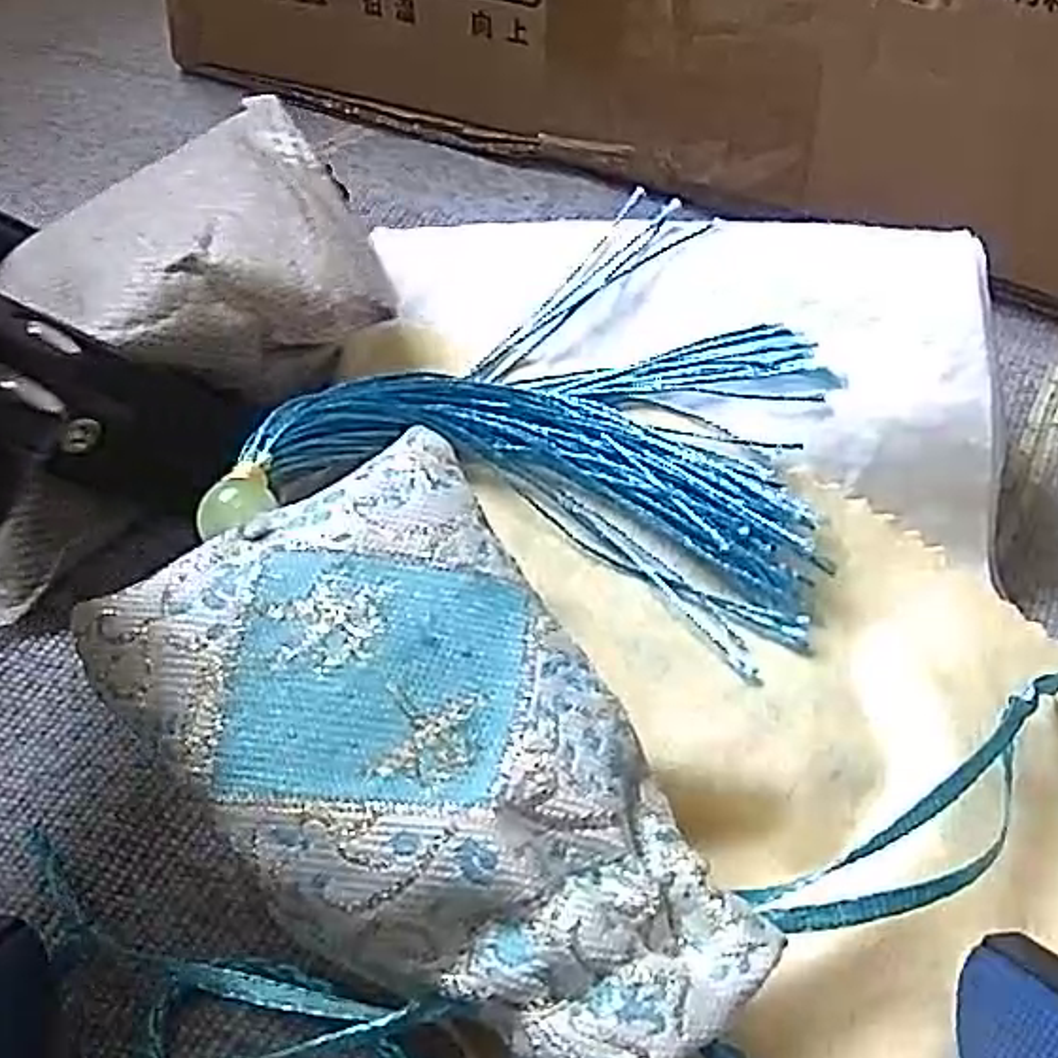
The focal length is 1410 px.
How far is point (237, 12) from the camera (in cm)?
29.0
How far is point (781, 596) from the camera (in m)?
0.185
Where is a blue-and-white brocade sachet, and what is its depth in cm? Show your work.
Position in the image: (435, 788)
Edges: (272, 909), (606, 684)
Span in the image = sqrt((606 - 272)**2 + (909 - 684)**2) = 403 px
Physical span ~ 4.2 cm
Depth = focal length * physical span / span in the image = 1410 * 4.2 / 403 = 14.7 cm
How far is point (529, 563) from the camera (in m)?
0.184
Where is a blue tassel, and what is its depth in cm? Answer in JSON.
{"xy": [645, 482], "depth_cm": 18.9}
